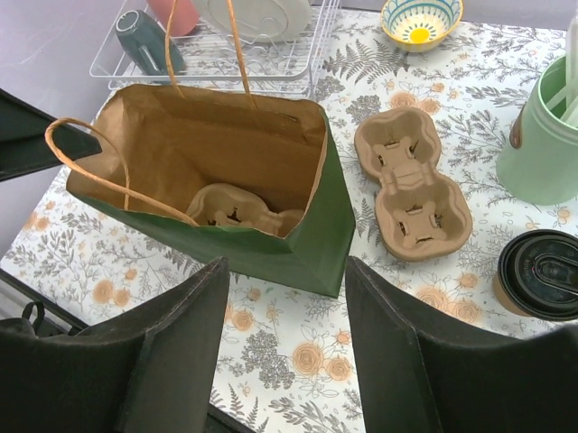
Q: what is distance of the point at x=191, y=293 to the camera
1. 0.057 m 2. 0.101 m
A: 2
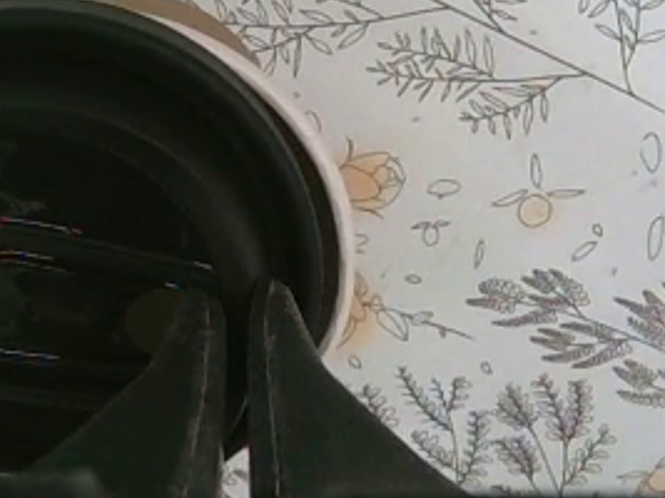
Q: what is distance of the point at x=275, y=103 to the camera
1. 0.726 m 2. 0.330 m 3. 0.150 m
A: 3
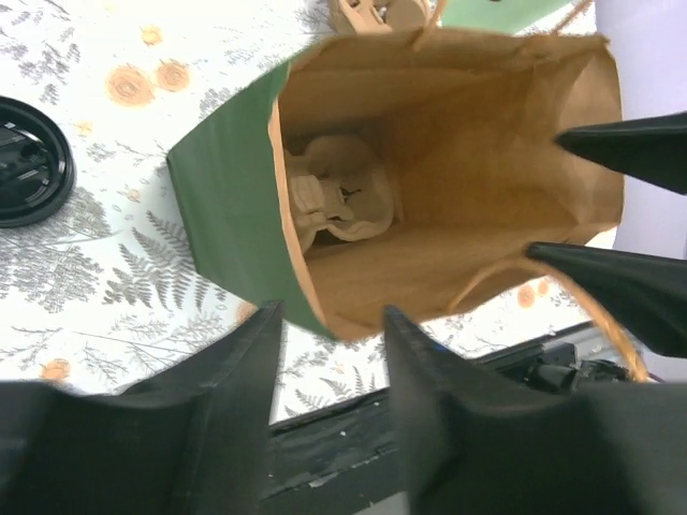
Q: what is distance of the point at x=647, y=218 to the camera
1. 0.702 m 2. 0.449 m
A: 1
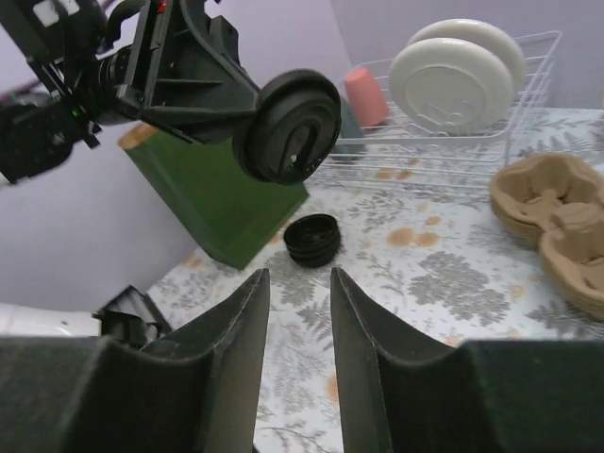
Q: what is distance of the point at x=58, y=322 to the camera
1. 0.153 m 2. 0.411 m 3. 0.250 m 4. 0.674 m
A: 2
